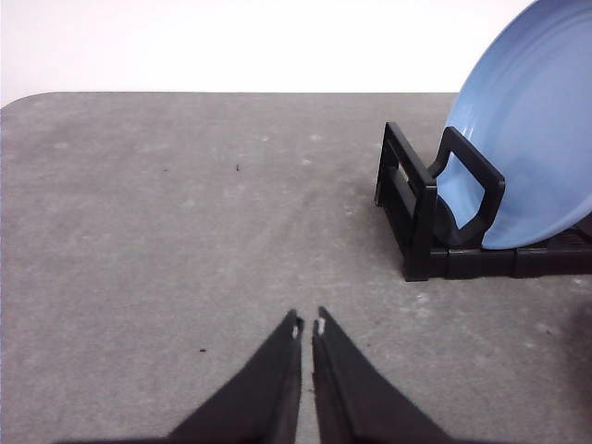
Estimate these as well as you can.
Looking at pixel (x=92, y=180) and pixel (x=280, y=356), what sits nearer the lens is pixel (x=280, y=356).
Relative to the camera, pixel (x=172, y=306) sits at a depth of 28 cm.
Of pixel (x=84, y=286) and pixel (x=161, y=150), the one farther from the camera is pixel (x=161, y=150).
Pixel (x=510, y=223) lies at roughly 32 cm from the camera.
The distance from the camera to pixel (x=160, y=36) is 65 cm.
